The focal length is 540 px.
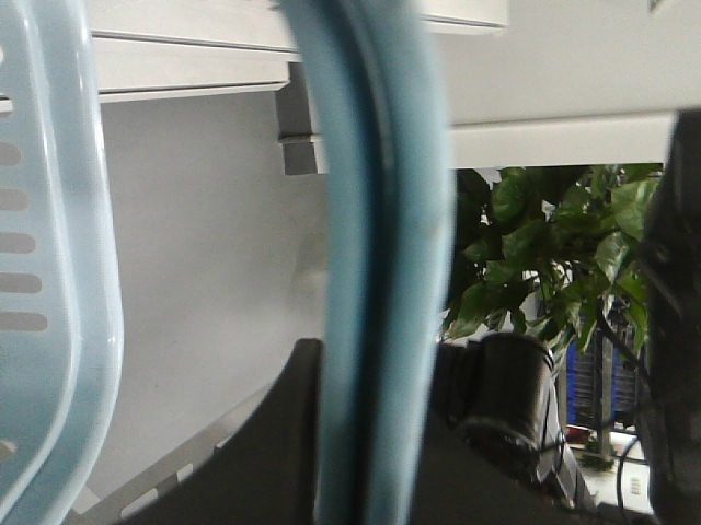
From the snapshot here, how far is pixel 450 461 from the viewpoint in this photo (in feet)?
0.248

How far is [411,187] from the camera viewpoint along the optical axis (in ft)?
0.220

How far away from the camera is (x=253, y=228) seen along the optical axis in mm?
1368

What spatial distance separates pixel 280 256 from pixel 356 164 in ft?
4.665

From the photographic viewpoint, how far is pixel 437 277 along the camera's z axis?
2.70 inches

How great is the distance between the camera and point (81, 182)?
202mm

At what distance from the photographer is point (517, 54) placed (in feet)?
3.616

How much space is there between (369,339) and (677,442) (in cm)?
36.7

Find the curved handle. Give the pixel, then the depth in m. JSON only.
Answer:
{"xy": [372, 273], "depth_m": 0.069}

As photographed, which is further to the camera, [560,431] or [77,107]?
[560,431]

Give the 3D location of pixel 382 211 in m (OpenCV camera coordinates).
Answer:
(0.006, -0.004, 0.069)

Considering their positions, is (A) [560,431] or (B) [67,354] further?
(A) [560,431]

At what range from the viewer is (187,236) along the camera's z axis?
117.7 centimetres

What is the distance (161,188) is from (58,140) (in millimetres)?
946

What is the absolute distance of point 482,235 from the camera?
144.9 cm

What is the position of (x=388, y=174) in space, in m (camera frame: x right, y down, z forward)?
(0.007, -0.009, 0.068)

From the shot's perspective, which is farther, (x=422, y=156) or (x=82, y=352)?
(x=82, y=352)

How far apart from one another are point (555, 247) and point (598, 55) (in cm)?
57.0
